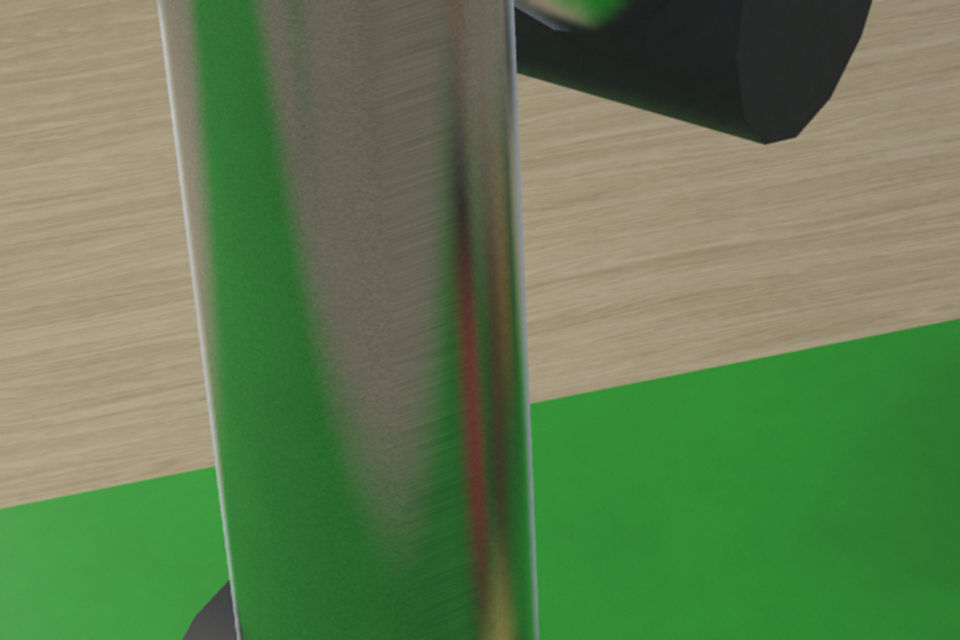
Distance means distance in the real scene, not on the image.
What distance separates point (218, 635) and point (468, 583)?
0.102m

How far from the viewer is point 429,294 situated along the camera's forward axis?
69.6 centimetres

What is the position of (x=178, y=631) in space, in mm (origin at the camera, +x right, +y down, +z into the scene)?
(-105, 108, 1049)

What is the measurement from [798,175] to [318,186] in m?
1.739

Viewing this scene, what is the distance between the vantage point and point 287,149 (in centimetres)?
66.6

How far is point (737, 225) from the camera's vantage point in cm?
233.2

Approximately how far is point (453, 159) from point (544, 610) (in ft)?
1.314

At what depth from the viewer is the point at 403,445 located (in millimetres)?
718

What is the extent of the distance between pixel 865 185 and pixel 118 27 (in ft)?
2.190

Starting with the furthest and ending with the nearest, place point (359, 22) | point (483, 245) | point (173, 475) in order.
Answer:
point (173, 475), point (483, 245), point (359, 22)

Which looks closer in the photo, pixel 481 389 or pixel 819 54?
pixel 481 389

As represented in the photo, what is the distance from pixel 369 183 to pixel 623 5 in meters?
0.166

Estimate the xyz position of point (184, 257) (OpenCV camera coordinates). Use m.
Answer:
(-0.227, -0.048, 2.319)

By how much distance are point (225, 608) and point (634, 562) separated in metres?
0.267

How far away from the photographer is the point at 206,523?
3.590ft

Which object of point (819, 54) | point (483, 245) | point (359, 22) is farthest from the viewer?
point (819, 54)

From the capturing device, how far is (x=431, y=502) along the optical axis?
733 mm

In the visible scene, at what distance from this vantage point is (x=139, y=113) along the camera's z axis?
2483 mm

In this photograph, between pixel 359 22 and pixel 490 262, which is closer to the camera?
pixel 359 22

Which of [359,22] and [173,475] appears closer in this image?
[359,22]

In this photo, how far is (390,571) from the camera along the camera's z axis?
74.3cm

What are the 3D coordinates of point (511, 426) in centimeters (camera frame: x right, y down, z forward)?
(0.8, 2.6, 74.2)

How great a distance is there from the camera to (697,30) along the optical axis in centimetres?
82.6
